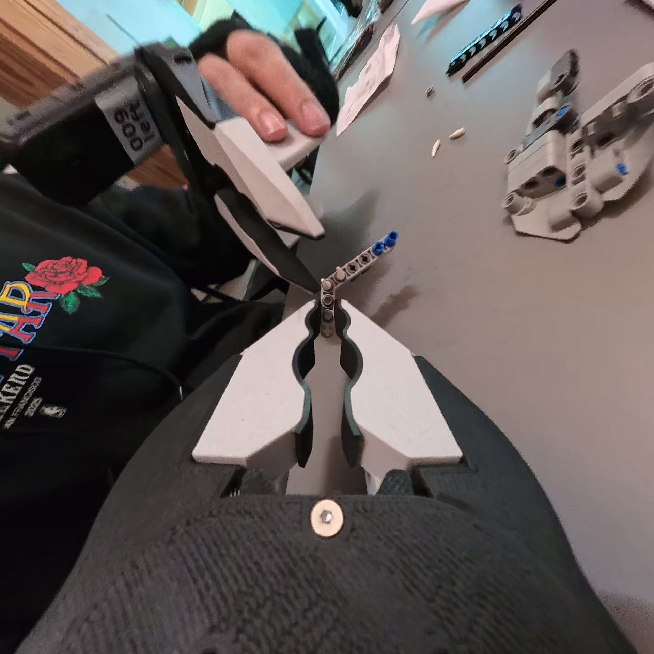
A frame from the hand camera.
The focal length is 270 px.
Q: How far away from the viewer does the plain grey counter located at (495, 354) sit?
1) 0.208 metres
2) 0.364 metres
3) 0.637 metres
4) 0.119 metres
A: 4)
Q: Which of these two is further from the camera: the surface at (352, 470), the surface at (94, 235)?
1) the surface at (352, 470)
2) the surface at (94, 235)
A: 2)
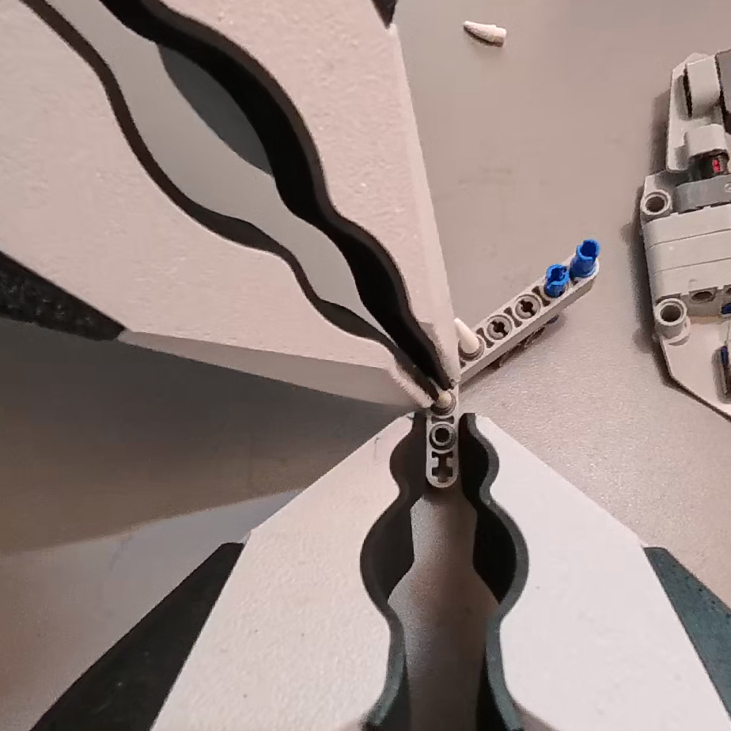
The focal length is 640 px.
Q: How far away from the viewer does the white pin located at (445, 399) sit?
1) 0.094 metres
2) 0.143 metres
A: 2)
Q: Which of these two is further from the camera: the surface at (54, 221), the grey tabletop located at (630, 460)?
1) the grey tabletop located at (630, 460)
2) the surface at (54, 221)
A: 1)
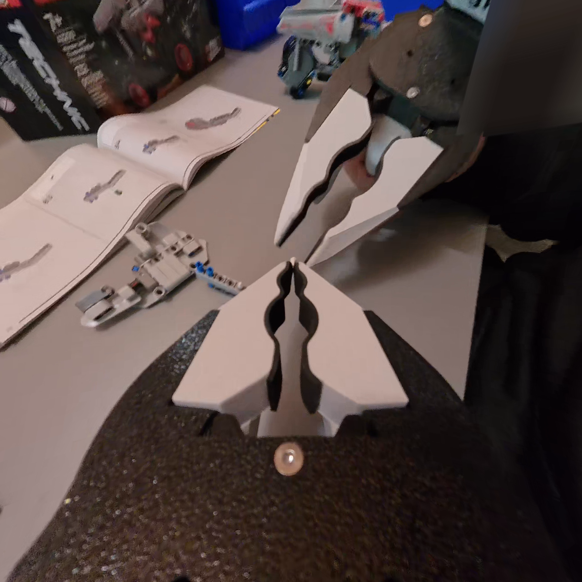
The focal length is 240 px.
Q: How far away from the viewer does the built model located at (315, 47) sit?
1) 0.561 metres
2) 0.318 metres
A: 2)
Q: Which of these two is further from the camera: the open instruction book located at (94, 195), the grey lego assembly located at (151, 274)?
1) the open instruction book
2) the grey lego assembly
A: 1)
